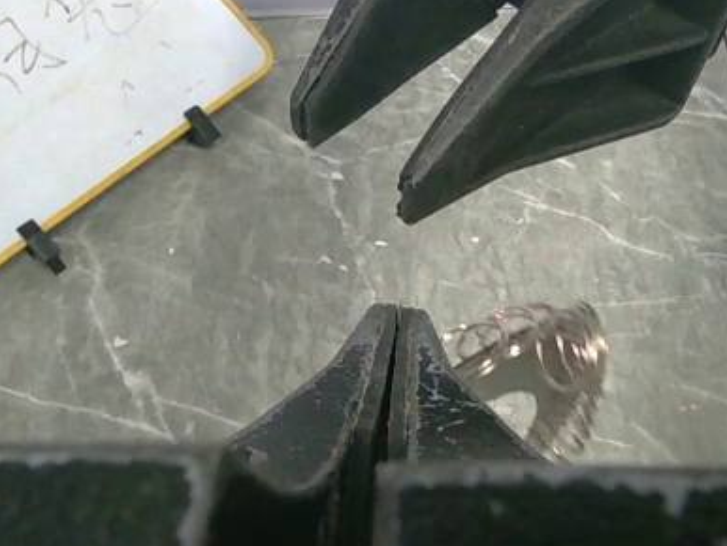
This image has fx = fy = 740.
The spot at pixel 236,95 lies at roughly 60.3 centimetres from the camera.
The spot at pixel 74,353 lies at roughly 51.4 centimetres from the camera.
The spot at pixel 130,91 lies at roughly 57.8 centimetres from the camera.
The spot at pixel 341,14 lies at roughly 15.7 centimetres from the camera.
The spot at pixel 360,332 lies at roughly 12.9 centimetres from the camera.
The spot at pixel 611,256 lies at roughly 49.1 centimetres from the camera.
